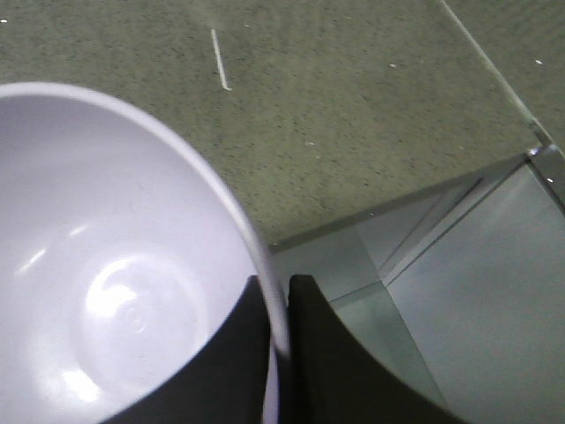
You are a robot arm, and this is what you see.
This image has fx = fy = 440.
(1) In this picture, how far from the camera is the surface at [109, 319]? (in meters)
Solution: 0.163 meters.
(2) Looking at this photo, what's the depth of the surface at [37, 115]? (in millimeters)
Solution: 132 millimeters.
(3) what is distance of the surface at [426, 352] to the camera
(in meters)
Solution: 0.992 meters.
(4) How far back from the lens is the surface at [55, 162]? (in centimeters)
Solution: 14.9 centimeters.
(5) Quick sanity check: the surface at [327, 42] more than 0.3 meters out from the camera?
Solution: Yes.
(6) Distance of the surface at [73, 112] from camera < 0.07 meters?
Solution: No.
